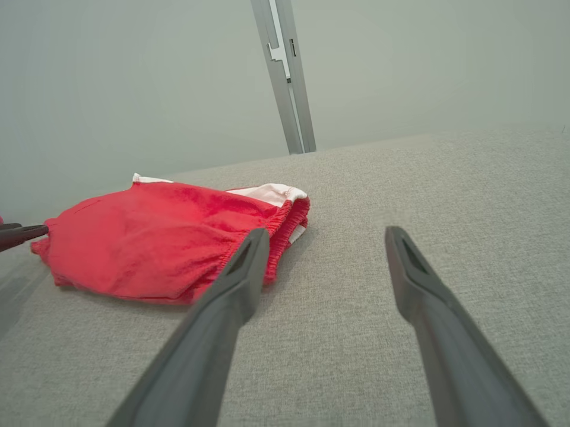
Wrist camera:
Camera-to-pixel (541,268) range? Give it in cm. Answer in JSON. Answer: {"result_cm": 19.4}
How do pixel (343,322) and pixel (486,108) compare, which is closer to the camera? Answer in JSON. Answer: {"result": "pixel (343,322)"}
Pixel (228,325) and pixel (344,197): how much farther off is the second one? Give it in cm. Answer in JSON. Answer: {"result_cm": 24.3}
